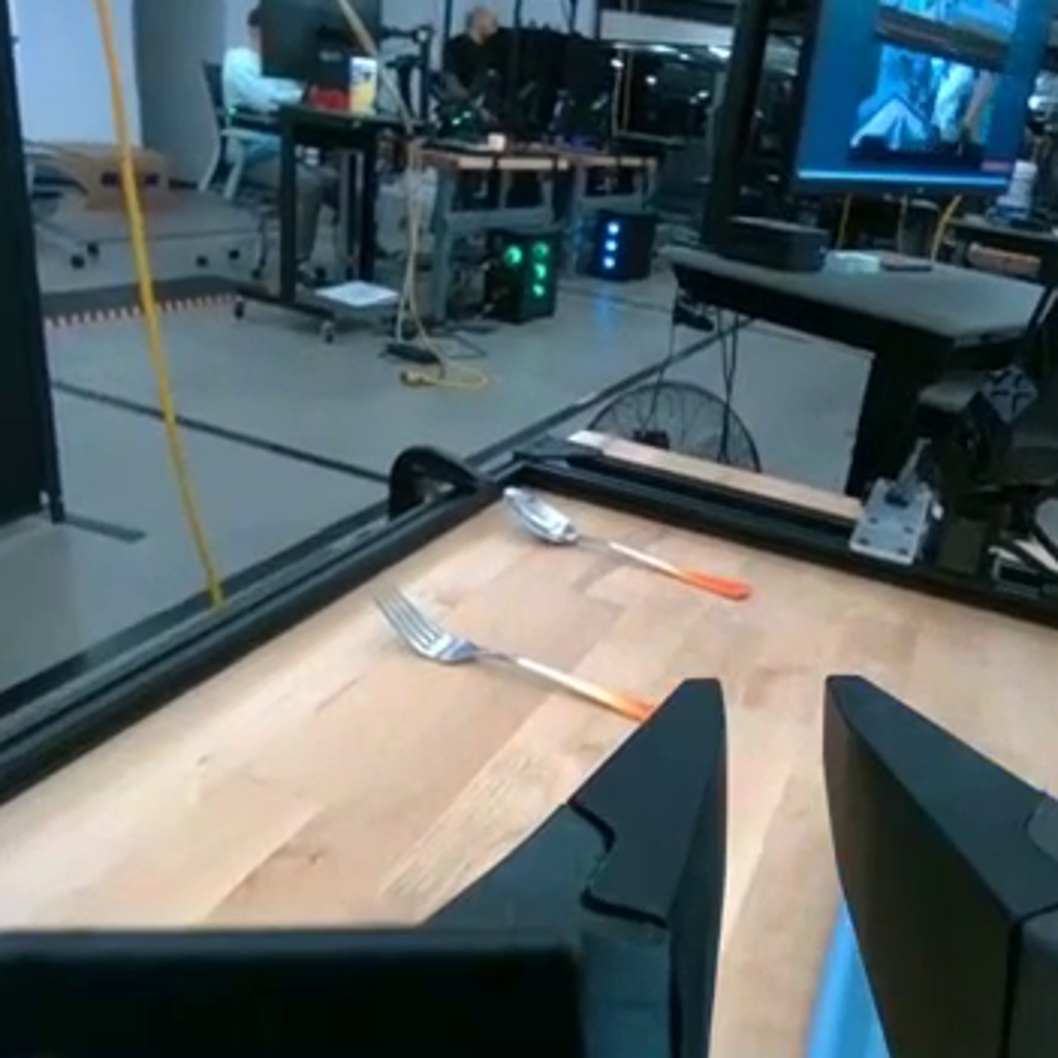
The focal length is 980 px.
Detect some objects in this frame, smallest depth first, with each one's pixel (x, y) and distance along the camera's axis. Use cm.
1. fork with orange handle: [426, 637], 59.9 cm
2. spoon with orange handle: [544, 519], 77.3 cm
3. black desk: [911, 324], 121.7 cm
4. black desk: [296, 125], 471.6 cm
5. computer tower with green lights: [522, 272], 539.6 cm

